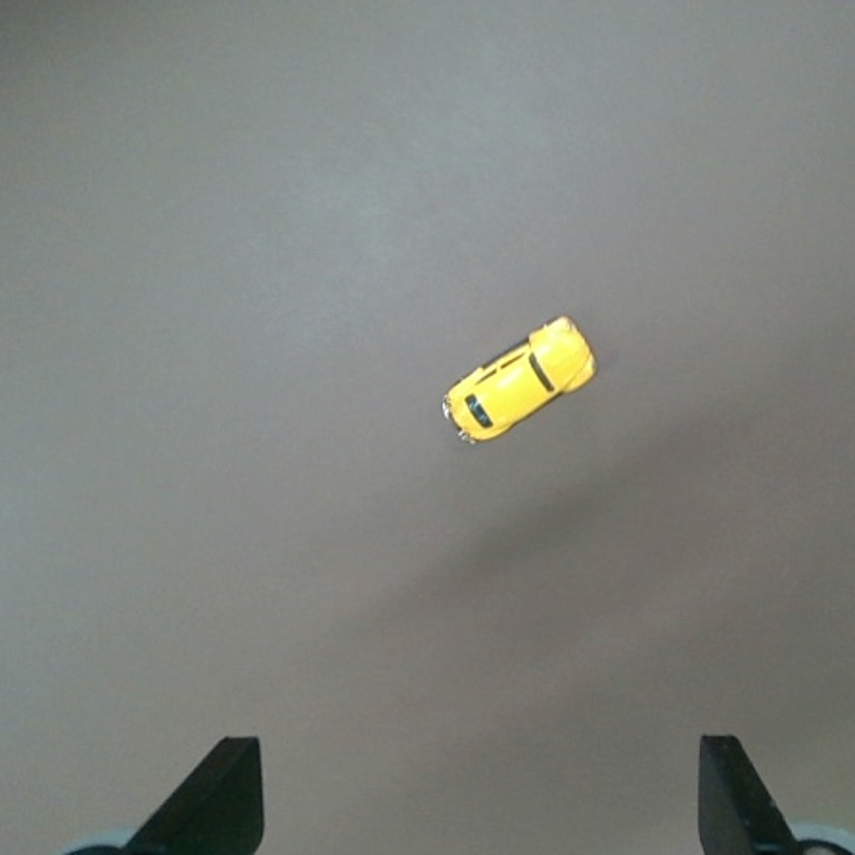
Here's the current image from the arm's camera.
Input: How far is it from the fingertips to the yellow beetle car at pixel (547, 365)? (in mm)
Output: Roughly 362 millimetres.
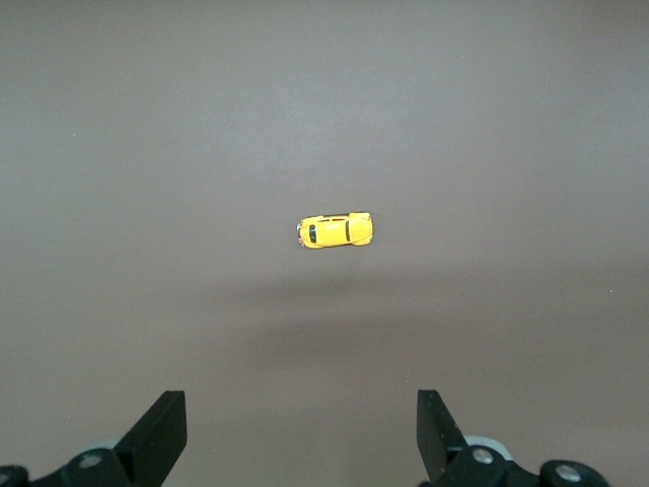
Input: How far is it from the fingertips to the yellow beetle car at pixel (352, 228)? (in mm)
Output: Roughly 409 millimetres.
